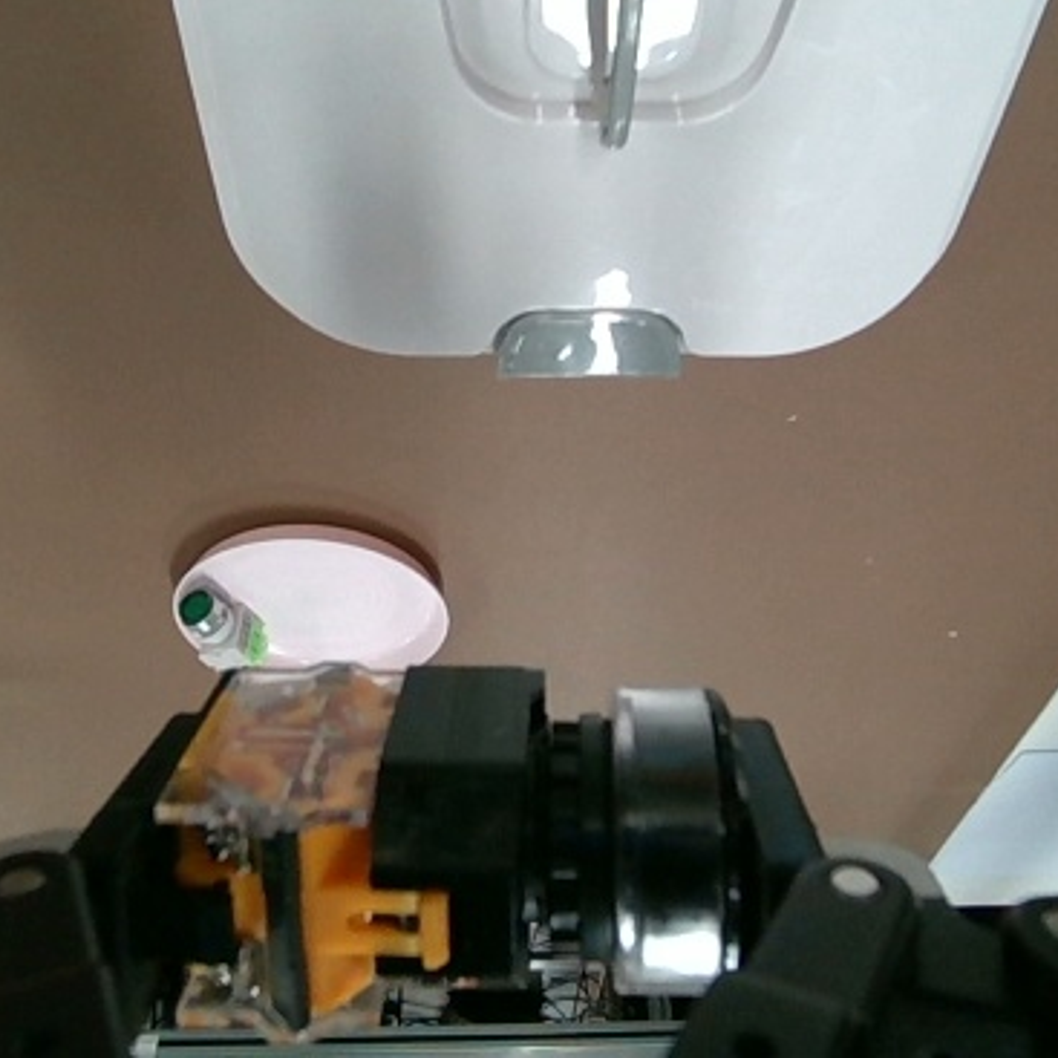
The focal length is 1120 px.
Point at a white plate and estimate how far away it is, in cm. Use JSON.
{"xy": [341, 595], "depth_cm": 75.3}
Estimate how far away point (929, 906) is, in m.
0.114
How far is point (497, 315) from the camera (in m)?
0.378
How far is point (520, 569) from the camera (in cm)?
75.3
